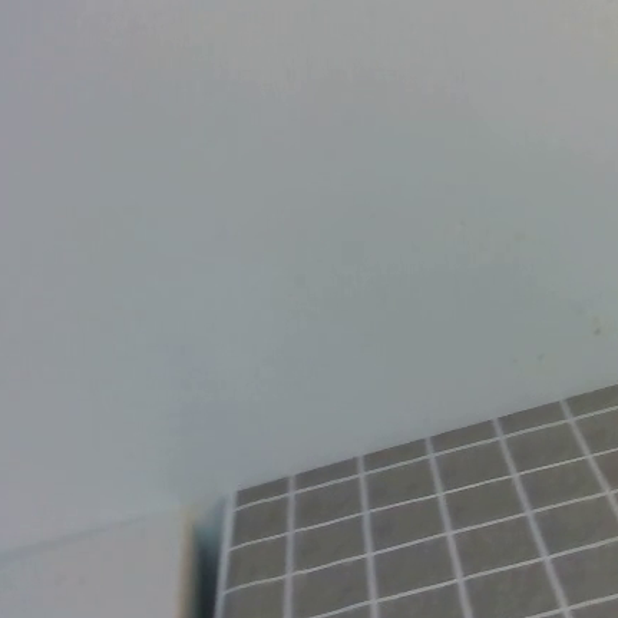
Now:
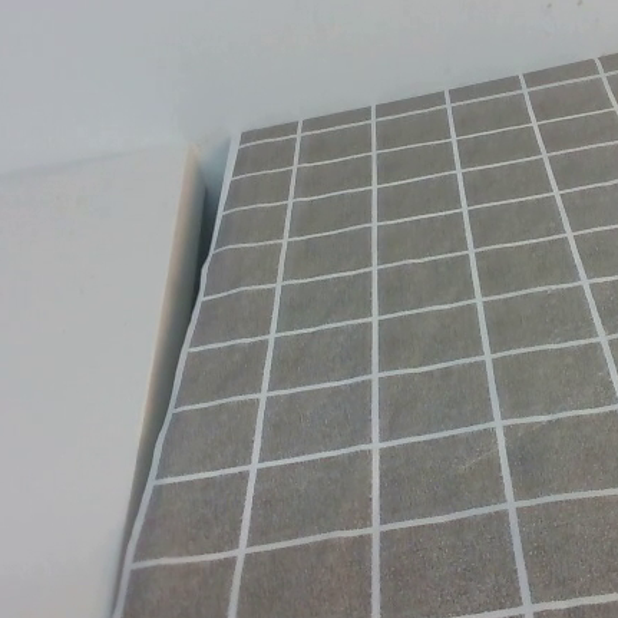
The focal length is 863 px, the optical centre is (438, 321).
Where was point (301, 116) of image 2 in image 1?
[293, 471]
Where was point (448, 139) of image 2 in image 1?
[434, 495]
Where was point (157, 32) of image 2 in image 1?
[158, 414]
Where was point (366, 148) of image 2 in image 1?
[357, 507]
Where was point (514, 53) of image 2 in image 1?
[487, 402]
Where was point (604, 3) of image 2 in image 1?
[565, 355]
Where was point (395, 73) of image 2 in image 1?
[379, 427]
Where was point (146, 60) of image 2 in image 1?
[148, 439]
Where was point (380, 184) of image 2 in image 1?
[373, 550]
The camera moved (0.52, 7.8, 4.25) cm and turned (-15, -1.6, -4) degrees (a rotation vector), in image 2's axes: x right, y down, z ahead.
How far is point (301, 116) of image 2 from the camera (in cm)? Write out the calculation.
In image 1: (293, 471)
Lens distortion: small
Without the rotation = (293, 471) rotated by (15, 1.6, 4) degrees = (317, 234)
Parallax in y = 234 - 116 = 118 px
Pixels from centre = 234 - 321 = -87 px
Depth = (focal length × move down - pixels from centre × move ahead) / parallax = (863 × 7.8 - (-87) × 4.25) / 118 = (6731.4 - (-369.75)) / 118 = 7101.15 / 118 = 60.2 cm
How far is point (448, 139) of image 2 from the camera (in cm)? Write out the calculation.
In image 1: (434, 495)
Lens distortion: small
Without the rotation = (434, 495) rotated by (15, 1.6, 4) degrees = (454, 267)
Parallax in y = 267 - 139 = 128 px
Pixels from centre = 267 - 321 = -54 px
Depth = (focal length × move down - pixels from centre × move ahead) / parallax = (863 × 7.8 - (-54) × 4.25) / 128 = (6731.4 - (-229.5)) / 128 = 6960.9 / 128 = 54.4 cm
